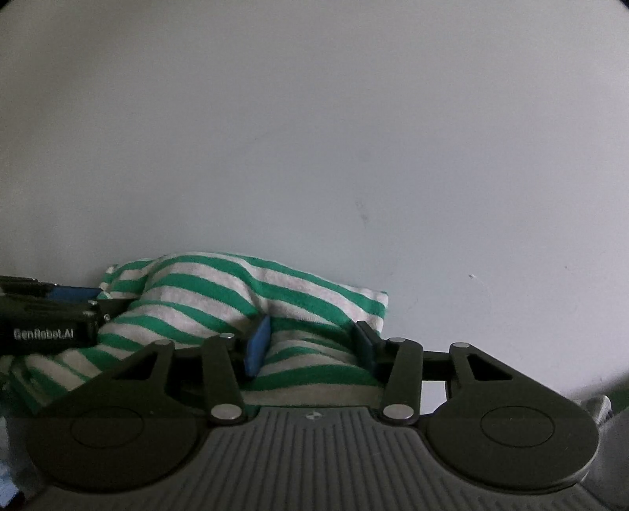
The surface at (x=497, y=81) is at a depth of 163 millimetres.
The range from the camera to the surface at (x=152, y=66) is 213 millimetres.
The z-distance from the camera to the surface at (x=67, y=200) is 312 millimetres.
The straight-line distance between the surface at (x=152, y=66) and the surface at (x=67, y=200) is 251 millimetres.
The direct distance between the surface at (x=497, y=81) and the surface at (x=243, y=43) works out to 207 millimetres.
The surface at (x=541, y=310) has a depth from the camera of 223 millimetres.
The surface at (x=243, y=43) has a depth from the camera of 192 millimetres.
